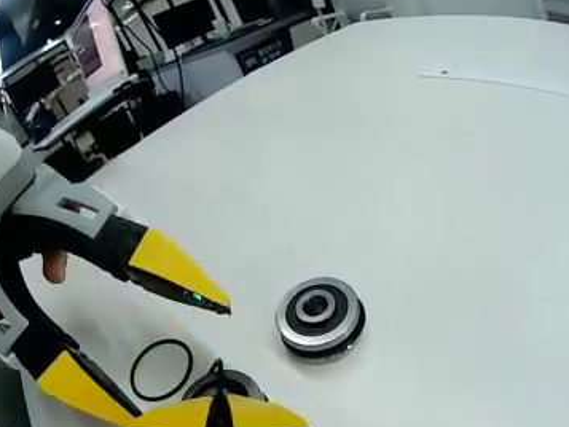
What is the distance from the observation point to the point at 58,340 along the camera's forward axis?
10.5cm

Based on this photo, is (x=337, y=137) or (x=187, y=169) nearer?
(x=337, y=137)

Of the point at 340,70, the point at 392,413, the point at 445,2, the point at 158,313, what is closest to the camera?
the point at 392,413

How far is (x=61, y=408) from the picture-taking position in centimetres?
16.0

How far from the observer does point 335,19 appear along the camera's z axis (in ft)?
7.095

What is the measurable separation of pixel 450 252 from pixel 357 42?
68.1 centimetres

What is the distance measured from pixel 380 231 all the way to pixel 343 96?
0.277 meters

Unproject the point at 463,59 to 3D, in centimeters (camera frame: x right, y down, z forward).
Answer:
(29.1, -23.8, 43.7)

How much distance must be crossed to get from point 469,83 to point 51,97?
4064 millimetres

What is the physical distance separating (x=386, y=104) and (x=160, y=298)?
0.321 metres

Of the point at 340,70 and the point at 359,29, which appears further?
the point at 359,29

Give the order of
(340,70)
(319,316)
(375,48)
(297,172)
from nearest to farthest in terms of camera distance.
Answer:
(319,316) → (297,172) → (340,70) → (375,48)

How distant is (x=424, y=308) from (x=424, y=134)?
0.622 ft

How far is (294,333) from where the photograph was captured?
0.151m

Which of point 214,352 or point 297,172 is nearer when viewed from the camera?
point 214,352

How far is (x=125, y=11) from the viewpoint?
12.500 feet

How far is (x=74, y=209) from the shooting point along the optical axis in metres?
0.144

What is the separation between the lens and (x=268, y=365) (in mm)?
160

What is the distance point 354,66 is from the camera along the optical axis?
54.8 centimetres

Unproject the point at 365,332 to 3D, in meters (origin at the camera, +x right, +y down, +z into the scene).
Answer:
(0.043, 0.058, 0.161)

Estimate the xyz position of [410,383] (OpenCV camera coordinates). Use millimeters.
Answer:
(60, 73, 131)

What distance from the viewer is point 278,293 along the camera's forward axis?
0.200 meters

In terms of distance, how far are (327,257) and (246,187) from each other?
134 millimetres
